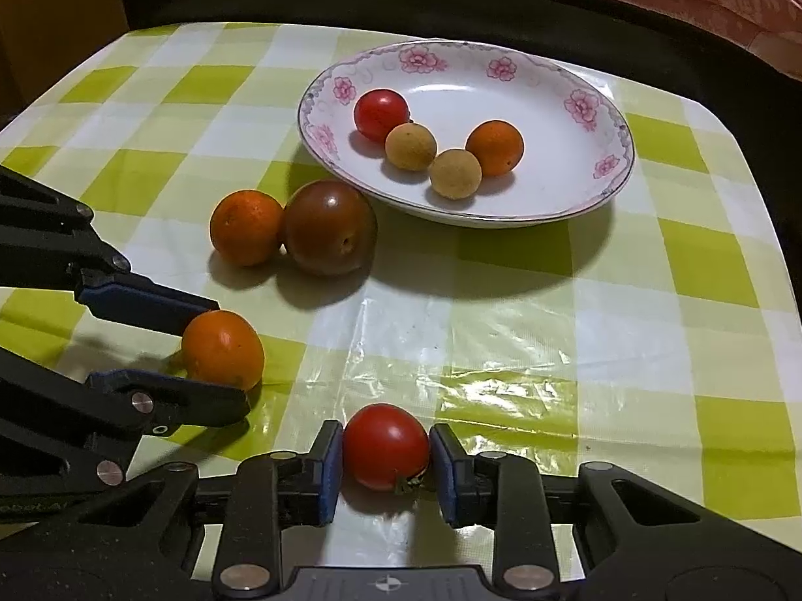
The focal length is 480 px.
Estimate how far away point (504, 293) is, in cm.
20.6
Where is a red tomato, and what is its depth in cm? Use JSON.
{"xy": [386, 447], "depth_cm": 13.5}
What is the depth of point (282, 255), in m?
0.21
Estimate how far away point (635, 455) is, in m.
0.16
